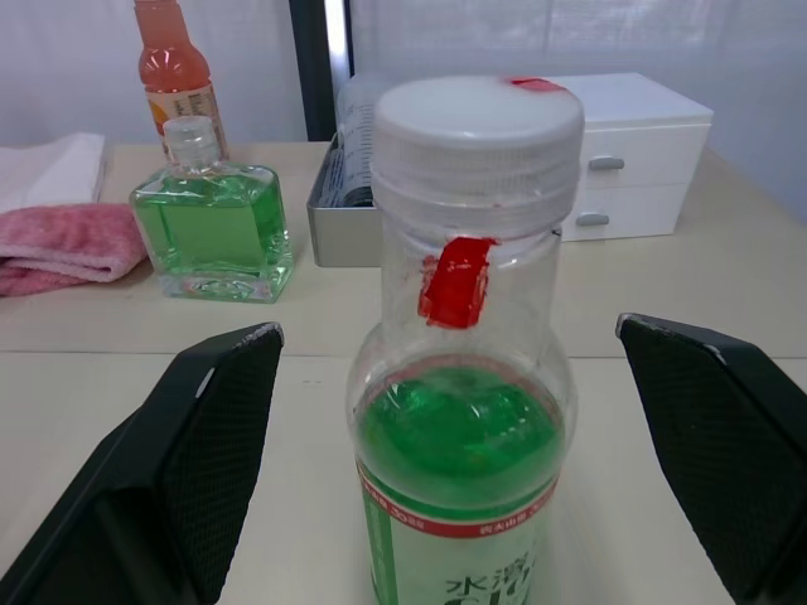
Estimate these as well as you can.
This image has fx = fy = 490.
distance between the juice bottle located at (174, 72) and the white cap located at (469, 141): 46.6 centimetres
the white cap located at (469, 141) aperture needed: 3.4 centimetres
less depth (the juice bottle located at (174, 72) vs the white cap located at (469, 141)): The white cap
